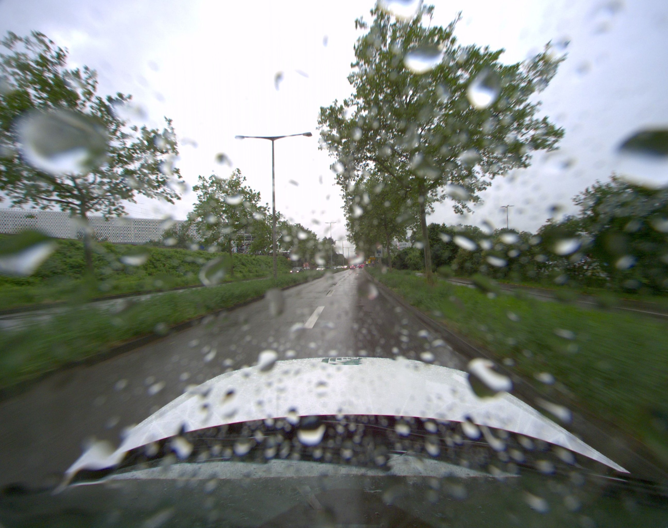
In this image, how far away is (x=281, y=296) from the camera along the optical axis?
478 inches

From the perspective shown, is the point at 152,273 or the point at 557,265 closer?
the point at 557,265

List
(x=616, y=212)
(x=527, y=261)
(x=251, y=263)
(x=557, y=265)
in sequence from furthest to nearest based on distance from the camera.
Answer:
(x=251, y=263) → (x=527, y=261) → (x=557, y=265) → (x=616, y=212)

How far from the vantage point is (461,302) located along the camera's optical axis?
22.4 feet

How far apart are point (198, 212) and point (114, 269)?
13.0m

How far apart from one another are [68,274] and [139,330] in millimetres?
29480

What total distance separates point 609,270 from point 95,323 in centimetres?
1723

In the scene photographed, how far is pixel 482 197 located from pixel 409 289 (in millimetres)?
6398

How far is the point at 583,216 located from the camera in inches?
458

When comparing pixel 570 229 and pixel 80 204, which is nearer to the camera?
pixel 570 229

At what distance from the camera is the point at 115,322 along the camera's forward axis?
4.70m

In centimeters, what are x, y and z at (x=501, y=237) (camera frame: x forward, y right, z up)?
(1845, 1204, 184)

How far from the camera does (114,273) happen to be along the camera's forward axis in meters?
28.7

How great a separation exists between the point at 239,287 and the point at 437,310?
7200mm

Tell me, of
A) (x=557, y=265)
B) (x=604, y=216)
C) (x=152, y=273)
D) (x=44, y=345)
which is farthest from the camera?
(x=152, y=273)

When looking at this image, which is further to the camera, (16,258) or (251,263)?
(251,263)

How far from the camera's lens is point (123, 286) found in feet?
47.4

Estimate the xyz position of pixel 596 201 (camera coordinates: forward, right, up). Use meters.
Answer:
(9.62, 9.94, 2.31)

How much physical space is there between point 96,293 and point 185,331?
35.0 feet

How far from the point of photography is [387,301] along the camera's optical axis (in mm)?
9722

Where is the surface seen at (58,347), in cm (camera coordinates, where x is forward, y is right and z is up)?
(359, -403, -120)

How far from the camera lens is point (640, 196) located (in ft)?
31.3

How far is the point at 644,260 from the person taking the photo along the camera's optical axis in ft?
31.8
